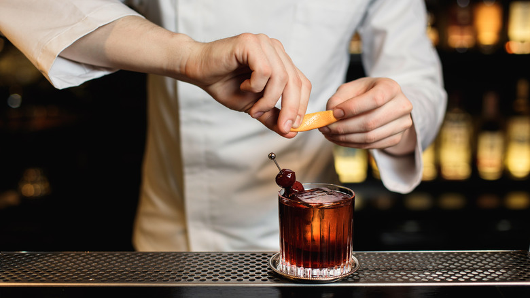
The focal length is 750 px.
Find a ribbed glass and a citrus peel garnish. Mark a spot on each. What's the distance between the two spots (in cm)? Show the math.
Ribbed glass: at (316, 235), depth ≈ 83.7 cm
Citrus peel garnish: at (316, 120), depth ≈ 89.9 cm
Gap across the image ≈ 13.1 cm
Depth gap = 89.9 − 83.7 = 6.2 cm
Straight-line distance = √(gap across the image² + depth gap²) = √(13.1² + 6.2²) = 14.5 cm
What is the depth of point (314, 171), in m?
1.246
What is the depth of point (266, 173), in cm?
119.5
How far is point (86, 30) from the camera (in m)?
0.921
